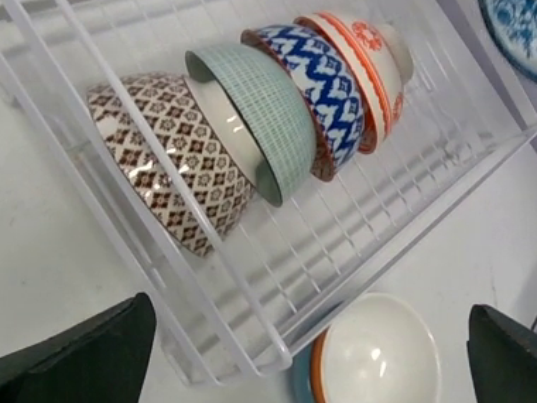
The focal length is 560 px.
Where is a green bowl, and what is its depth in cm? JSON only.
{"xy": [259, 88], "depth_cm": 31.0}
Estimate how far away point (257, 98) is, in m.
0.309
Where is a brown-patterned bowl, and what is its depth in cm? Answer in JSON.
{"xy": [161, 95], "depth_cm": 28.3}
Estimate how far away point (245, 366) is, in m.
0.298
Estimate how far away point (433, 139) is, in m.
0.612
